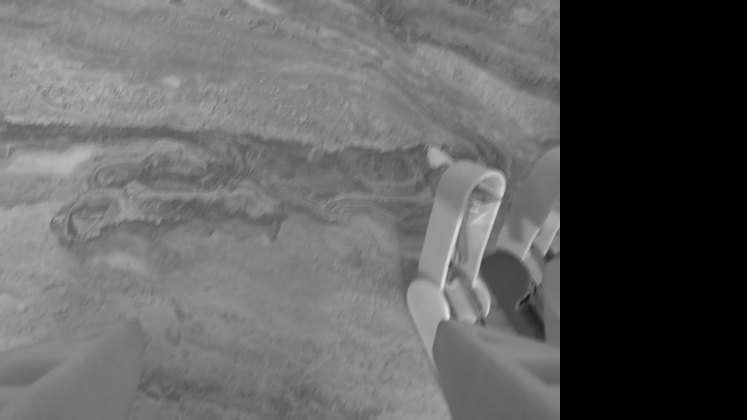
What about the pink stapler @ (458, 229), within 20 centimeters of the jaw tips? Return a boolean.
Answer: true
